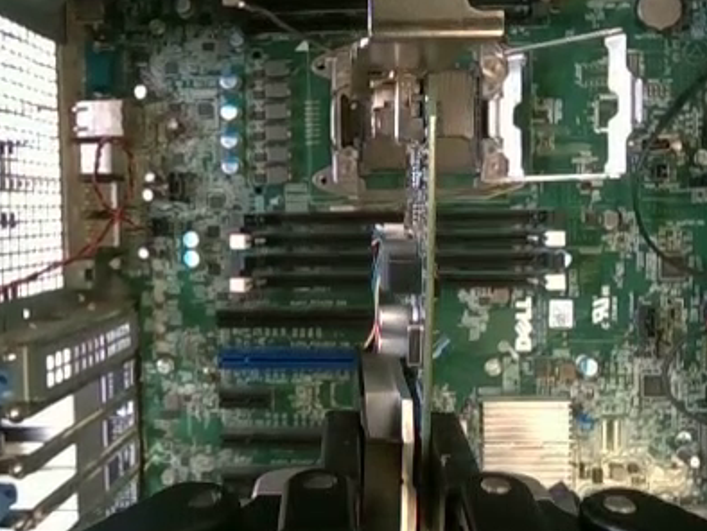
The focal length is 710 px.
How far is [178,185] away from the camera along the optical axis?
1.124 ft

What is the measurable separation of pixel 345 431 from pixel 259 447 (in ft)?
0.739

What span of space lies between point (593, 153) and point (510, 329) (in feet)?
0.304

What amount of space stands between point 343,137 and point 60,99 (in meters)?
0.131

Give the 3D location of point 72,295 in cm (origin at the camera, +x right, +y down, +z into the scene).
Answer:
(-13.1, 1.4, 32.5)

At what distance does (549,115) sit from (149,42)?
199 mm

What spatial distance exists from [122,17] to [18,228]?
130 mm

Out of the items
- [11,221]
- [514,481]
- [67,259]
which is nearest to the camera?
[514,481]

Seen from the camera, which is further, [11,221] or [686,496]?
[686,496]

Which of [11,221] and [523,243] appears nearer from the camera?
[11,221]

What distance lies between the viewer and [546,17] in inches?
12.89

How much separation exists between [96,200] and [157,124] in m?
0.048

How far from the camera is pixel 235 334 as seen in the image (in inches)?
13.97

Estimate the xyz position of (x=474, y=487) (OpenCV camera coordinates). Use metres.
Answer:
(0.019, 0.035, 0.113)

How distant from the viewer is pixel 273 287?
0.349 meters

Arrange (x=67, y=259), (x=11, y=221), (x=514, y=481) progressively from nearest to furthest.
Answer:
(x=514, y=481) < (x=11, y=221) < (x=67, y=259)

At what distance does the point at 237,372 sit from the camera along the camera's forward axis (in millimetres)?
356

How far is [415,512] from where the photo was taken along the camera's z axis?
14.0cm

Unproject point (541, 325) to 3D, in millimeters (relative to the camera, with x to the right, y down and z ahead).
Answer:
(91, 29, 345)

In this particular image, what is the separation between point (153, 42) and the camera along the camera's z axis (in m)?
0.346

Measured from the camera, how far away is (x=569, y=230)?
13.39 inches

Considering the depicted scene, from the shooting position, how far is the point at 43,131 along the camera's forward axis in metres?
0.298

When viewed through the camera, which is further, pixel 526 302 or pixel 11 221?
pixel 526 302
